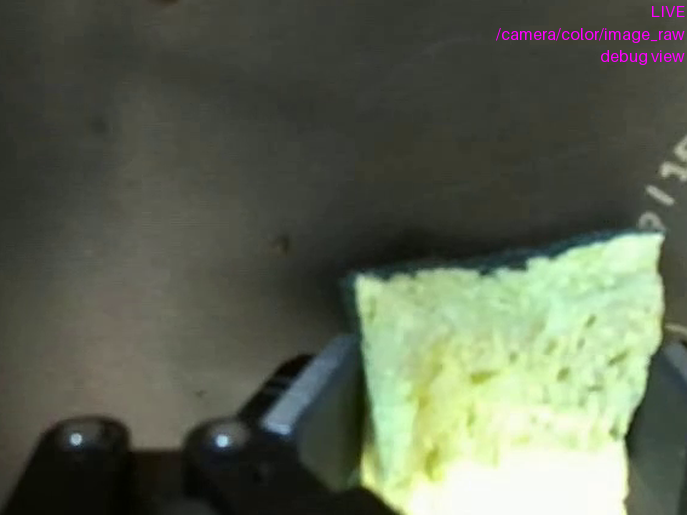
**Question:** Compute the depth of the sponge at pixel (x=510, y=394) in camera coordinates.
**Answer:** 148mm

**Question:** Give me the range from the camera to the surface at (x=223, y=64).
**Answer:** 133mm

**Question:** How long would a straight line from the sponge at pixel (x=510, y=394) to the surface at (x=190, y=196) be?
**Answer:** 62mm

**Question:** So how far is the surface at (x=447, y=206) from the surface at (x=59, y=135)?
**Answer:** 64mm

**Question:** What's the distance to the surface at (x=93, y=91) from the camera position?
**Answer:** 133mm

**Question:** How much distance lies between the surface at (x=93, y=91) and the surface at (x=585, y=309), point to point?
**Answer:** 85mm

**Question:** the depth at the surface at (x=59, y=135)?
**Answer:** 137mm

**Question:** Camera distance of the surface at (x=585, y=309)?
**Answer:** 147mm

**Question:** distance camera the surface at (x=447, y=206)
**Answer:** 152mm

